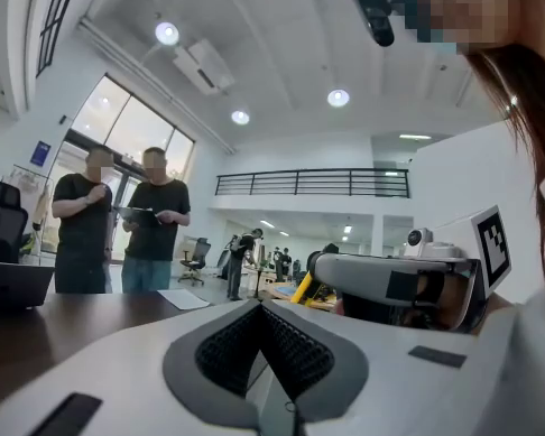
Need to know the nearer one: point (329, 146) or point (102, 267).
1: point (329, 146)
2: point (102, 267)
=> 2
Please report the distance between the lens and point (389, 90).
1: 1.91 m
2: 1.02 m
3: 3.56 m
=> 3
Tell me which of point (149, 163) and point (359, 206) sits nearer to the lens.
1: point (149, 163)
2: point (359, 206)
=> 1
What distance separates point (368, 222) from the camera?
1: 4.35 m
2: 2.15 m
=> 1
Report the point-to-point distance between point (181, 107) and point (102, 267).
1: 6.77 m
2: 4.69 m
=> 2
